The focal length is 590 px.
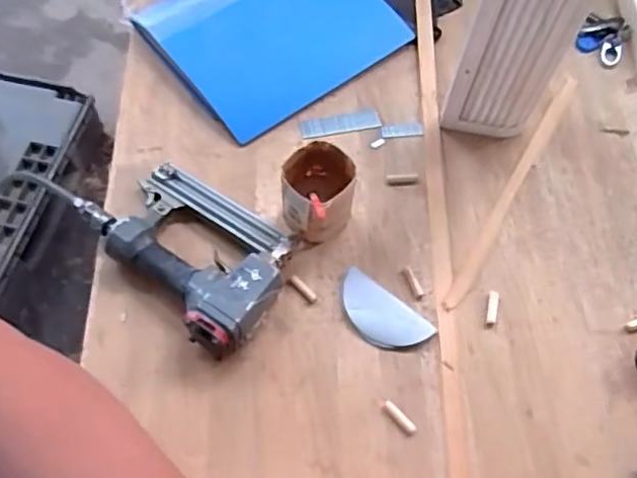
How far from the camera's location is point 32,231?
1384 millimetres

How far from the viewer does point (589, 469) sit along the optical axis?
0.590m

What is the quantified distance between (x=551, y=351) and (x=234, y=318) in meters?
0.347

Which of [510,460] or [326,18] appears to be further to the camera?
[326,18]

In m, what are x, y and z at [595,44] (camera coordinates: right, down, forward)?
(0.400, -0.281, 0.863)

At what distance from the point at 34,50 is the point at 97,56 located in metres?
0.181

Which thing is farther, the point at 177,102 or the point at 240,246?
the point at 177,102

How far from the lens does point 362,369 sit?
632 millimetres

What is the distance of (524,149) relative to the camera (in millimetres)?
773

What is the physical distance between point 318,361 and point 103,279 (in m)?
0.270

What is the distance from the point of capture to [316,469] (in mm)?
586

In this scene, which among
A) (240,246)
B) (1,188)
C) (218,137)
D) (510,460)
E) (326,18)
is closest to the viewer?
(510,460)

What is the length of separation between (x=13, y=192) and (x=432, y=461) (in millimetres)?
1232

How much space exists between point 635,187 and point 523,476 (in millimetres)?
396

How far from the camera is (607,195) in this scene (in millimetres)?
749

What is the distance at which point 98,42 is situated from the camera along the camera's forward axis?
1.784 metres

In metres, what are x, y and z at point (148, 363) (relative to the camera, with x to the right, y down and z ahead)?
(-0.184, 0.134, 0.627)

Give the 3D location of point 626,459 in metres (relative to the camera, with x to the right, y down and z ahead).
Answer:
(0.307, 0.220, 0.597)

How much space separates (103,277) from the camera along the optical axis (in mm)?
681

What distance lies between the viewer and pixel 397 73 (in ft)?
2.743

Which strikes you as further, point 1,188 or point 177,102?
point 1,188

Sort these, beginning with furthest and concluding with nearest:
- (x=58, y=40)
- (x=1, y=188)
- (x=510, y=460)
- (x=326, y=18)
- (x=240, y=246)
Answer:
1. (x=58, y=40)
2. (x=1, y=188)
3. (x=326, y=18)
4. (x=240, y=246)
5. (x=510, y=460)

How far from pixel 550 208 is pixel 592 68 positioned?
0.831 ft
